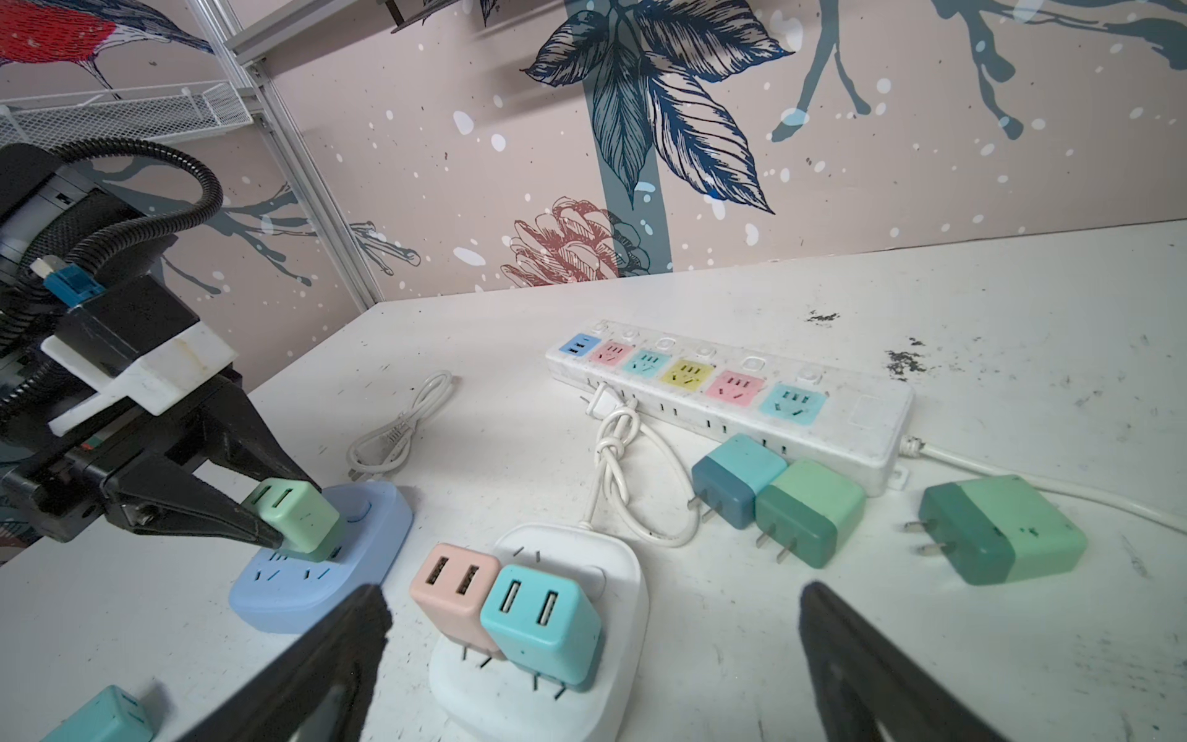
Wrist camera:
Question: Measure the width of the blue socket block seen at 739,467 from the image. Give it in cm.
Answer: 3.8 cm

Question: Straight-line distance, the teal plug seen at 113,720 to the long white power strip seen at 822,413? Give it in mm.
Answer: 447 mm

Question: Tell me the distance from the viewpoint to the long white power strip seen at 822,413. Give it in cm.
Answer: 27.2 cm

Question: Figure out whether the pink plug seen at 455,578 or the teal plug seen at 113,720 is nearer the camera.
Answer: the pink plug

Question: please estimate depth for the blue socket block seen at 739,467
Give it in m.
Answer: 0.260 m

